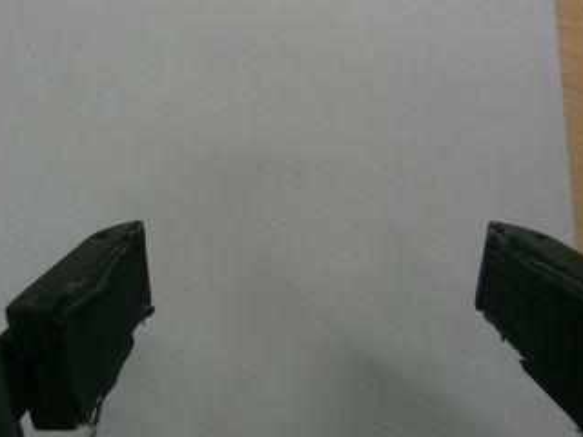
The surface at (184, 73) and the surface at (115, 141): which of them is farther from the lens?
the surface at (184, 73)
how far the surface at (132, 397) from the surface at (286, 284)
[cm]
5.9 centimeters
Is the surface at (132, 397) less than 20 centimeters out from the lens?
yes
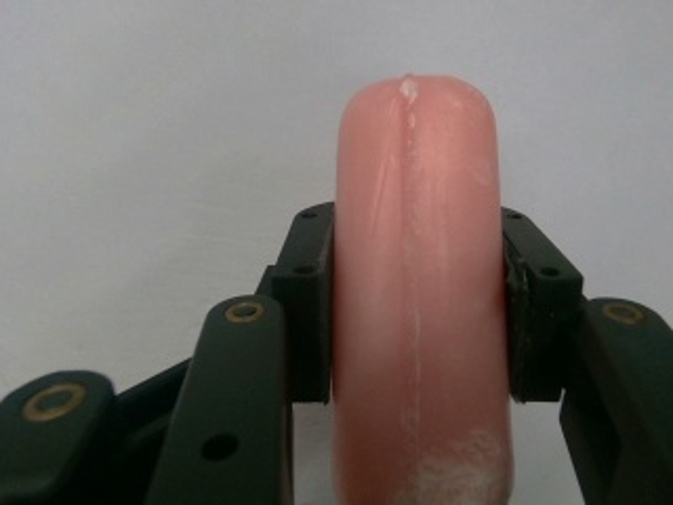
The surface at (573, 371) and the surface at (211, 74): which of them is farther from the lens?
the surface at (211, 74)
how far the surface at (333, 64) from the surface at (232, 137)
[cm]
3.8 centimeters
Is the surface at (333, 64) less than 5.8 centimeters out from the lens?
no
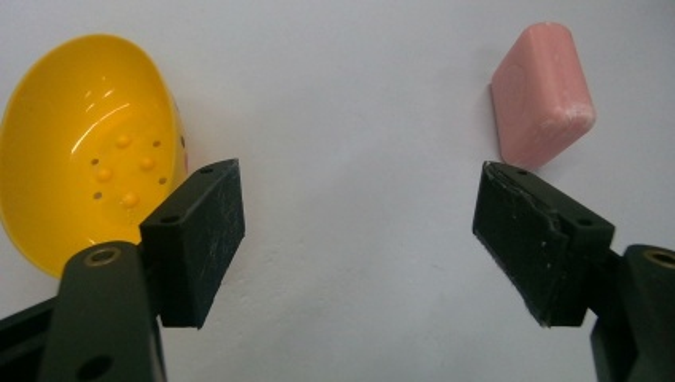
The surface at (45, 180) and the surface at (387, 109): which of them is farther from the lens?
the surface at (387, 109)
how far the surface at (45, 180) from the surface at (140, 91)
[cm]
6.4 centimeters
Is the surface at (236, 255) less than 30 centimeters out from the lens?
yes
